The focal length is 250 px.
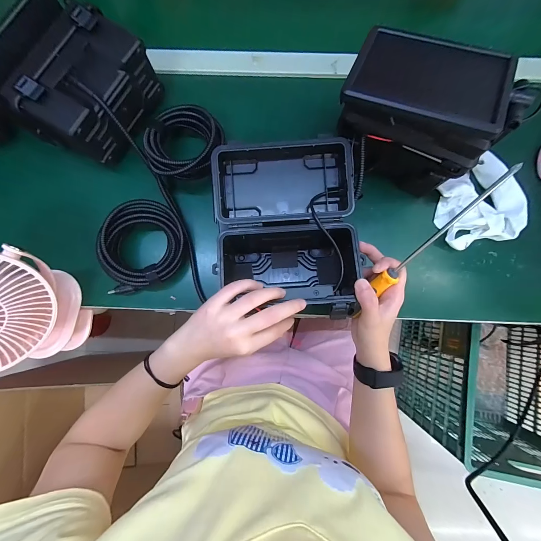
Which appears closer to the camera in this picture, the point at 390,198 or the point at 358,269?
the point at 358,269

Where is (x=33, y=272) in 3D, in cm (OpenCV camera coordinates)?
(-28.7, 0.3, 30.6)

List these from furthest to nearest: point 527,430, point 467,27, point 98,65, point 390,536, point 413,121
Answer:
point 527,430, point 467,27, point 98,65, point 413,121, point 390,536

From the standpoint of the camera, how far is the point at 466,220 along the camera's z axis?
381 mm

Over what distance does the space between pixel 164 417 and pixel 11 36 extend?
92.0 cm

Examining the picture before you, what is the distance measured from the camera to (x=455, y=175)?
0.325 m

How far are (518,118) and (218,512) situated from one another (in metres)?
0.446

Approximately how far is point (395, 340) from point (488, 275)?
0.713 metres

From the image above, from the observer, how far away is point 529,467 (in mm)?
662

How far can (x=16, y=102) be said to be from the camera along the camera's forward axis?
0.314m

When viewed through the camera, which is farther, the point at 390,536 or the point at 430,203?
the point at 430,203

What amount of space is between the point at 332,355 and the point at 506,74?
18.82 inches

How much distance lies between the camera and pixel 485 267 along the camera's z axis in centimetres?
39.4

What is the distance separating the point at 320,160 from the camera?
348 millimetres

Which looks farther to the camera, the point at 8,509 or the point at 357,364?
the point at 357,364

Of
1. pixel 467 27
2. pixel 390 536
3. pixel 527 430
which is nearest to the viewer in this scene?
pixel 390 536

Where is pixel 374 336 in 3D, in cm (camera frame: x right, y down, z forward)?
(12.9, 8.2, 31.4)

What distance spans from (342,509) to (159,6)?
115.9 cm

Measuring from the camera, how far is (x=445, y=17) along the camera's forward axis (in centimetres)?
65.4

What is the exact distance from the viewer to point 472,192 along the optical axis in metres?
0.379

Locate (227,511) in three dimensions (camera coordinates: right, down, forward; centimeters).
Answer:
(-3.1, 17.5, 18.4)

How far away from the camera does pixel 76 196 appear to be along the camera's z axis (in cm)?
55.9

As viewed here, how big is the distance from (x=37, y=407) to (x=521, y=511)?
173.2 cm
